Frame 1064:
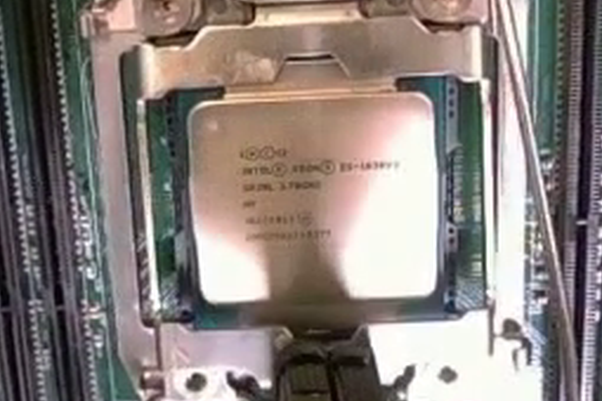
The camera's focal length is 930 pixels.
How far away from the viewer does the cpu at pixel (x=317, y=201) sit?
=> 161 millimeters
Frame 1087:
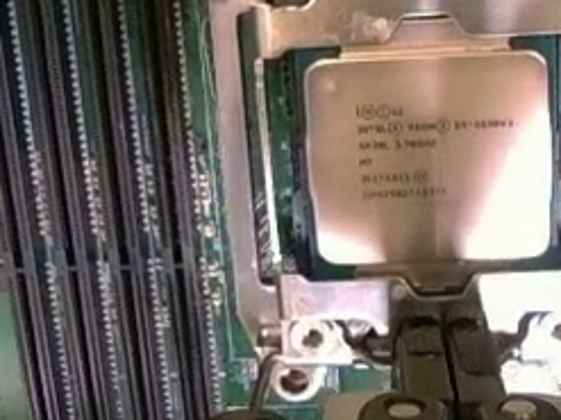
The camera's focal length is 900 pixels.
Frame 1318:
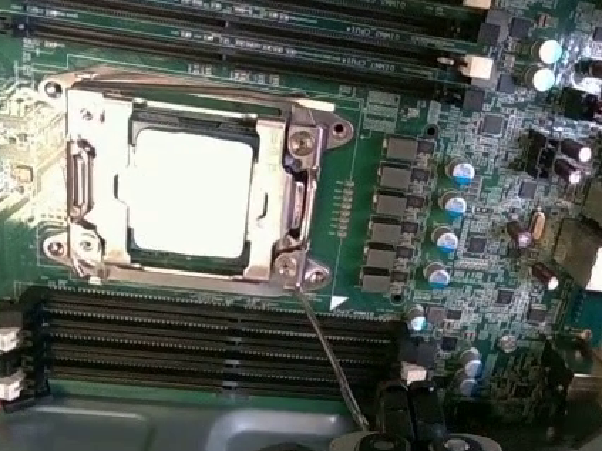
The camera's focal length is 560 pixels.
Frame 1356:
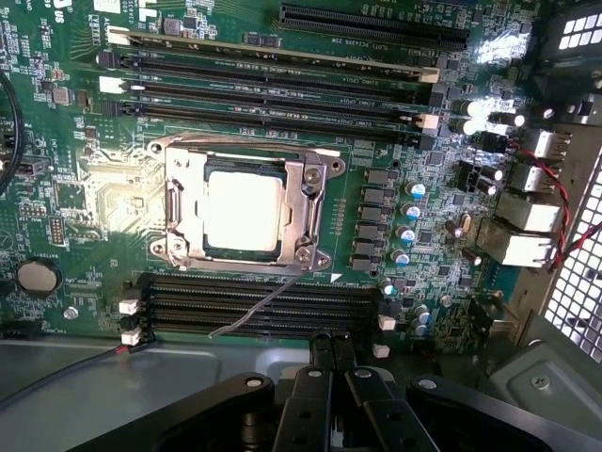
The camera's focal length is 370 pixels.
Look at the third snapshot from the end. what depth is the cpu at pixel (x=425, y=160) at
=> 158 millimeters
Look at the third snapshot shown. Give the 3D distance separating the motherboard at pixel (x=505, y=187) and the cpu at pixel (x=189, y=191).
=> 113 millimeters
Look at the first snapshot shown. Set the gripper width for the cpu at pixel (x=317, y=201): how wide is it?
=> 43 millimeters
